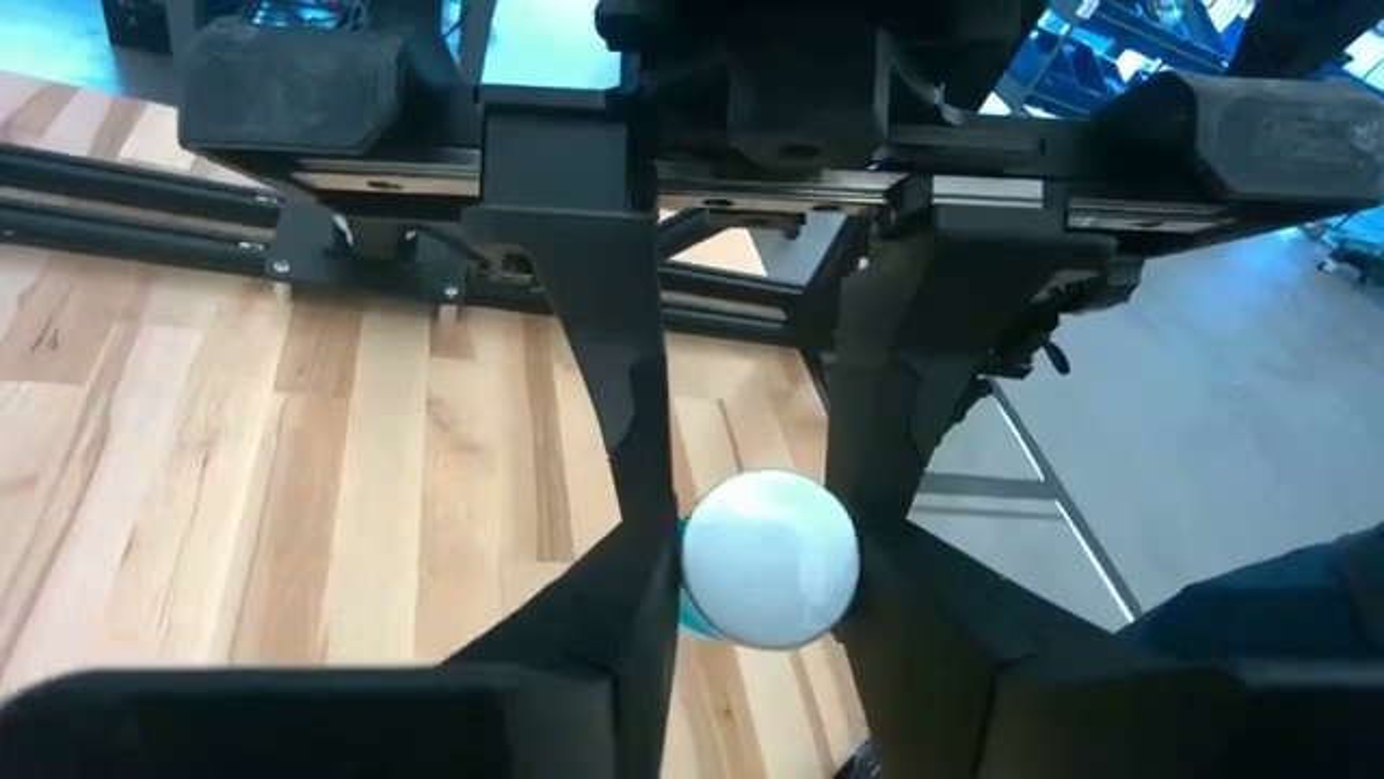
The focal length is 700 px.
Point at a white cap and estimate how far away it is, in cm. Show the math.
Position in the image: (770, 550)
Edge pixels: (769, 470), (769, 648)
Apparent size = 648 - 470 = 178 px
True size ≈ 2.2 cm
Depth = focal length · true size / apparent size = 700 · 2.2 / 178 = 8.7 cm
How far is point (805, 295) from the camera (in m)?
0.62
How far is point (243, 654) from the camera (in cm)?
32.0
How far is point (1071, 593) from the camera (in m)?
1.78
